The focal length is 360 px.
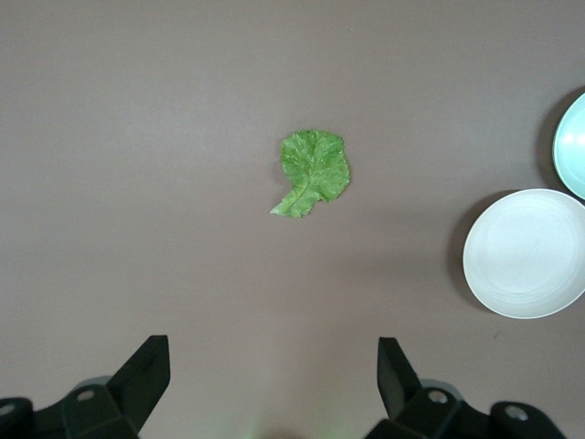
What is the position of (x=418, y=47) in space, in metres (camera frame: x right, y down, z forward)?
(0.199, -0.285, 0.569)

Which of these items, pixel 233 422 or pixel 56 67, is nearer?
pixel 56 67

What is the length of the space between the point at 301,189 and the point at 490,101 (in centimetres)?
34.3

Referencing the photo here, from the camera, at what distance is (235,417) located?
2.238 ft

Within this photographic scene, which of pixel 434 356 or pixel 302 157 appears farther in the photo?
pixel 434 356

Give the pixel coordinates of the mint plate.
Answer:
(573, 144)

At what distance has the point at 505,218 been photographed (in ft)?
1.94

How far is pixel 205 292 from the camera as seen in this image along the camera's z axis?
2.118 feet

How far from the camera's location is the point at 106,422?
0.287ft

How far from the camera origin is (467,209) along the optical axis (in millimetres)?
605

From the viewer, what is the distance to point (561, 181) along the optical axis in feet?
1.93

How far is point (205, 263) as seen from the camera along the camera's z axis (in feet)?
2.09

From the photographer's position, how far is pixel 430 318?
636 mm

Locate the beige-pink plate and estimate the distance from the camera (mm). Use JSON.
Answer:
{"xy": [524, 254], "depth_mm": 600}

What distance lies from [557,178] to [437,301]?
0.29 meters

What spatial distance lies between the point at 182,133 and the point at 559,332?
2.471 ft

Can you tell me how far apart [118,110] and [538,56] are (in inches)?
27.50

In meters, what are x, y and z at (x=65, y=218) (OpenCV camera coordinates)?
(-0.415, -0.010, 0.634)
